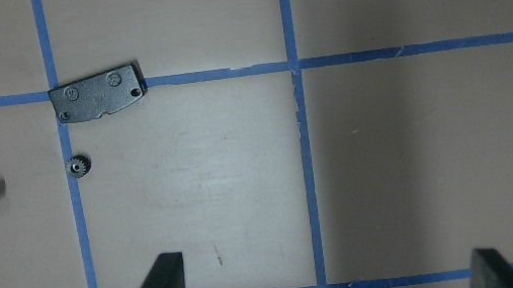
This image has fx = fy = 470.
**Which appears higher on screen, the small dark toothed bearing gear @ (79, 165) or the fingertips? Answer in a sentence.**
In the photo, the small dark toothed bearing gear @ (79, 165) appears higher than the fingertips.

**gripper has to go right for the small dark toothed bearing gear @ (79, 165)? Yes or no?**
no

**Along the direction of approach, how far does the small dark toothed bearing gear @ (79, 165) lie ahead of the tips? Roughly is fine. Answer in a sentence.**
Moving straight along its axis, the tool tip reaches the level of the small dark toothed bearing gear @ (79, 165) after 31cm.

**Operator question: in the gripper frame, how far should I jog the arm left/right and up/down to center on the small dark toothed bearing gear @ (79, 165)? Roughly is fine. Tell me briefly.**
Move the gripper 22cm left and 5cm down.

